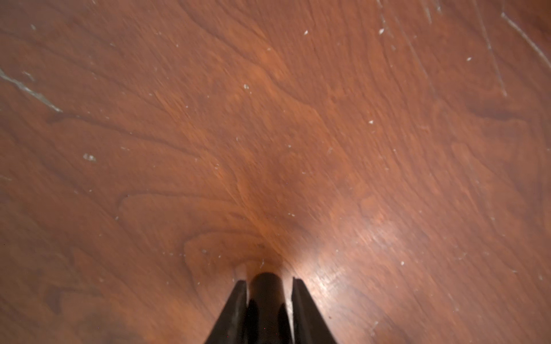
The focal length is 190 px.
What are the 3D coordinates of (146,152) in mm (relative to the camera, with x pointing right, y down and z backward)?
(-68, -12, -105)

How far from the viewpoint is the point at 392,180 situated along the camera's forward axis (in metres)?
0.116

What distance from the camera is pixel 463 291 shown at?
0.124 metres

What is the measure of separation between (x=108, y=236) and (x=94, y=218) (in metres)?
0.012

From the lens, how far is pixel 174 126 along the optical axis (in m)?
0.105

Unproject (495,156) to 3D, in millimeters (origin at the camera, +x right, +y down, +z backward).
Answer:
(139, -12, -120)

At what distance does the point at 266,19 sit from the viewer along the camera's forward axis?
10.5 cm

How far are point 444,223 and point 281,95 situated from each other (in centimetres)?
12.5

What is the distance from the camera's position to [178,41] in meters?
0.103

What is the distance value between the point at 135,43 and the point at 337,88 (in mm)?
111

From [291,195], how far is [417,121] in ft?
0.282

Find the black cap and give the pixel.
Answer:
(266, 294)

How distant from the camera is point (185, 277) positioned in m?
0.110

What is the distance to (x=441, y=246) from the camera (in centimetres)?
12.1

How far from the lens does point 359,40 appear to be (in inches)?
4.30
